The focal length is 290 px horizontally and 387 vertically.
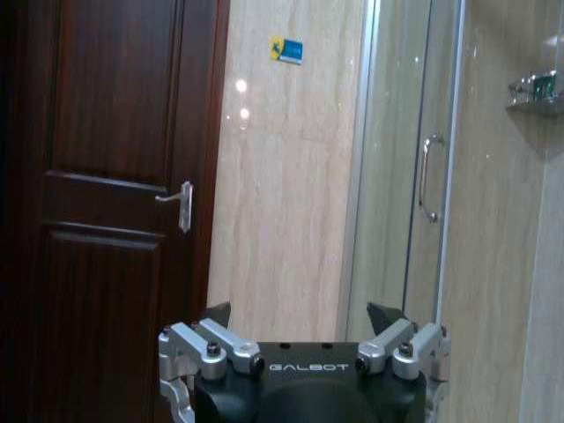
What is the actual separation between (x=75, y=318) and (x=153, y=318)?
0.905ft

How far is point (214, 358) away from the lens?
12.8cm

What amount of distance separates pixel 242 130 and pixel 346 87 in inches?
16.71

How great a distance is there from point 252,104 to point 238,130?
91 mm

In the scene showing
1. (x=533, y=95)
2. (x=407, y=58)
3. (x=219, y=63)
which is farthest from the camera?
(x=533, y=95)

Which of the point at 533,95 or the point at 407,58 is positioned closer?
the point at 407,58

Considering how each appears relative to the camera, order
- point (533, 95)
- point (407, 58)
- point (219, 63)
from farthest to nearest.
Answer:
1. point (533, 95)
2. point (219, 63)
3. point (407, 58)

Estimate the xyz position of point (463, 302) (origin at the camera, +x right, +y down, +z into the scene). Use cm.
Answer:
(75.4, 27.2, 119.1)

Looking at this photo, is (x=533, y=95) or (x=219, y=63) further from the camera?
(x=533, y=95)

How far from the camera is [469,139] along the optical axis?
1187mm

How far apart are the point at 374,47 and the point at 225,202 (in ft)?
2.36

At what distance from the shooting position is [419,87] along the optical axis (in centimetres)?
72.2

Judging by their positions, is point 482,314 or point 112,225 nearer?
point 112,225

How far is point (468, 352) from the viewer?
3.936 ft

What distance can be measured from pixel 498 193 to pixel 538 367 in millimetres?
568

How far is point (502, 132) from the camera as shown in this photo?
47.87 inches

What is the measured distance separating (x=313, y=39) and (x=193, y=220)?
697 millimetres

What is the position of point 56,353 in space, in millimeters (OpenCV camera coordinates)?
(-840, 378, 1035)

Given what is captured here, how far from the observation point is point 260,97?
1049mm

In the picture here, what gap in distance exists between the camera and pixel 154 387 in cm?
107.6

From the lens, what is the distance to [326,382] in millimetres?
120

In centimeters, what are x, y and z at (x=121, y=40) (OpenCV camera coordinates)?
(-61.2, -49.6, 105.1)

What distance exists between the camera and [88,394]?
1.06m
